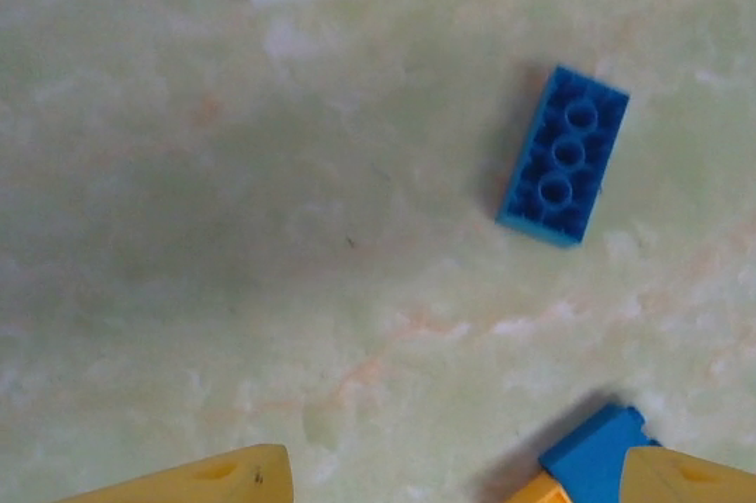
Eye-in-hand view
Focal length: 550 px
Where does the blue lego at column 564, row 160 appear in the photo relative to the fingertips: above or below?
above

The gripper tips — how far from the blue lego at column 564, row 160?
5.9 inches

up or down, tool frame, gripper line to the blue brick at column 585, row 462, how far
down 3.7 inches

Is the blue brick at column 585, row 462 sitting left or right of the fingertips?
right

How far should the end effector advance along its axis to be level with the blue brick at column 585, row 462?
3.1 inches

